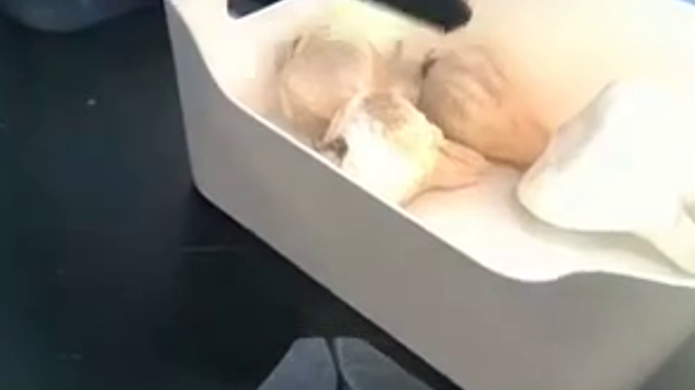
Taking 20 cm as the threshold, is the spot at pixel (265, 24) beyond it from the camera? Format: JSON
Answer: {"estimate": true}
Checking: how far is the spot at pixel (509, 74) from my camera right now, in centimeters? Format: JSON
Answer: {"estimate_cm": 31.7}
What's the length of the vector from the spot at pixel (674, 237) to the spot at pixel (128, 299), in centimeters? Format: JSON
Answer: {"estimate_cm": 19.0}
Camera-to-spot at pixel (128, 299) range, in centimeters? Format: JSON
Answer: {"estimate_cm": 25.1}
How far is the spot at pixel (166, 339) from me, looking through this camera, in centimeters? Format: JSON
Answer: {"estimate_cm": 24.2}
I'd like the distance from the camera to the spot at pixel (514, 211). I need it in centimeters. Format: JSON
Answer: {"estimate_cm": 29.2}
